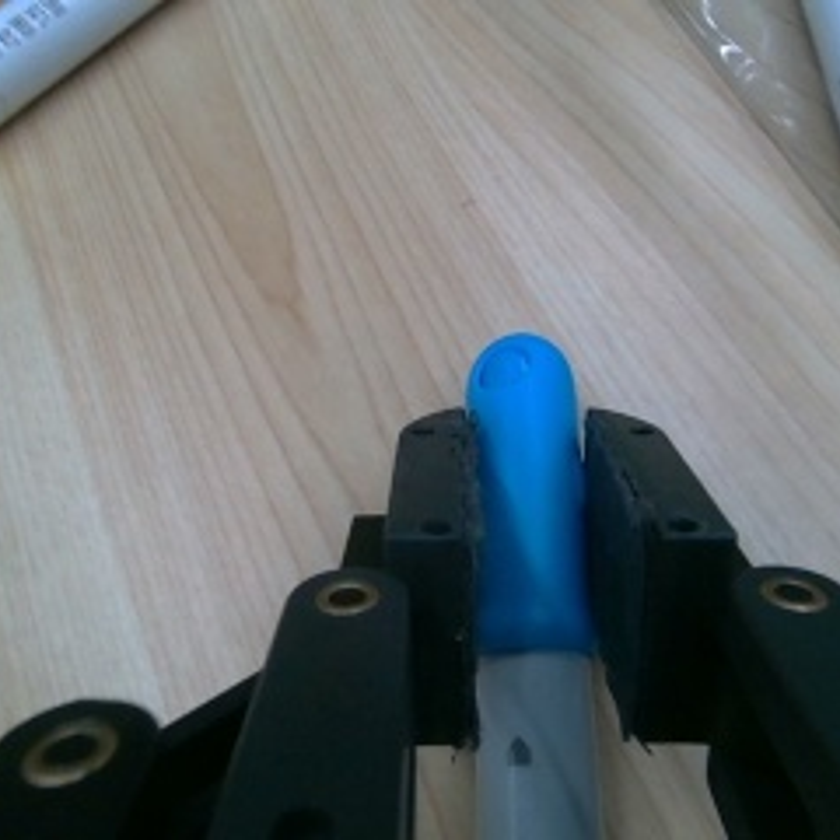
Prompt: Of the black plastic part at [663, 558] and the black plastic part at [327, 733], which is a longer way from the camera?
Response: Of the black plastic part at [663, 558] and the black plastic part at [327, 733], the camera is farther from the black plastic part at [663, 558].

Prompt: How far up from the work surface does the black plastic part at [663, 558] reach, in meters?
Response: The black plastic part at [663, 558] rises 0.028 m from the work surface.

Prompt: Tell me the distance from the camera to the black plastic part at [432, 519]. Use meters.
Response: The black plastic part at [432, 519] lies at roughly 0.086 m from the camera.

